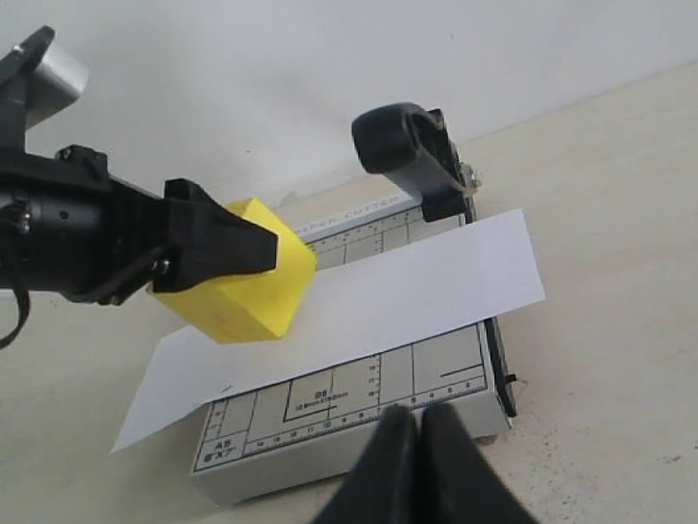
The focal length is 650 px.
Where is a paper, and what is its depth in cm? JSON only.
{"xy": [468, 274], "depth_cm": 40.7}
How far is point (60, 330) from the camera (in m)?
0.64
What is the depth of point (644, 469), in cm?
30.8
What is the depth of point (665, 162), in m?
0.49
